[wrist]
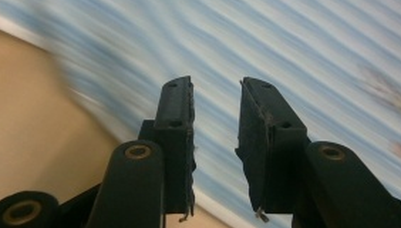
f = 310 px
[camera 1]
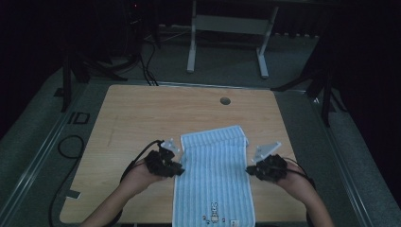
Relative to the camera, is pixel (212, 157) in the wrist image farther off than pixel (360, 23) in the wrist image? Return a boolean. False
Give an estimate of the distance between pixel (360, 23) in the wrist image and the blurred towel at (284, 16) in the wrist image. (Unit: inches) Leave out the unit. 2.4
